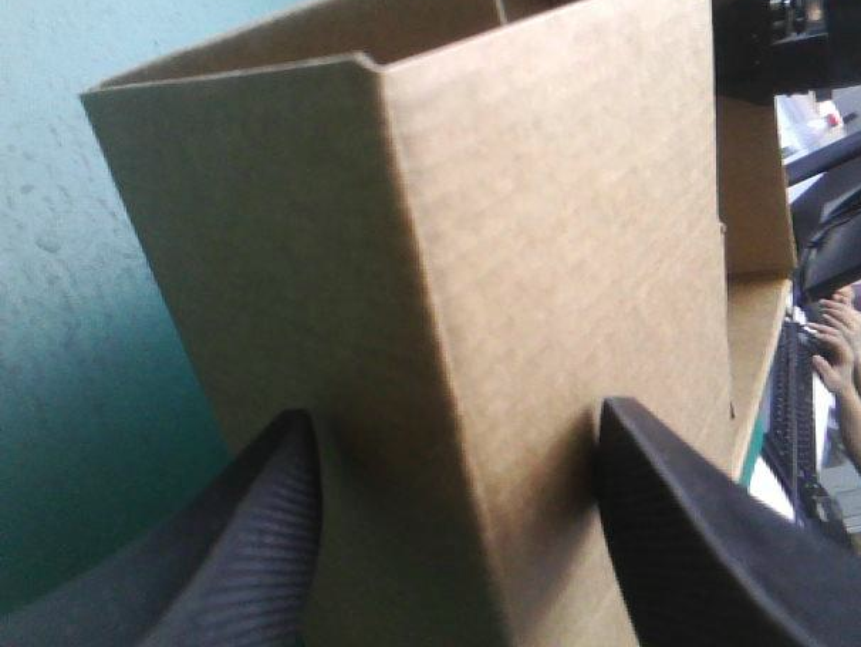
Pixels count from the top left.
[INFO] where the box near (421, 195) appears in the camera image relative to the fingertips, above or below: Above.
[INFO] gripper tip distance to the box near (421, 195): 5.6 cm.
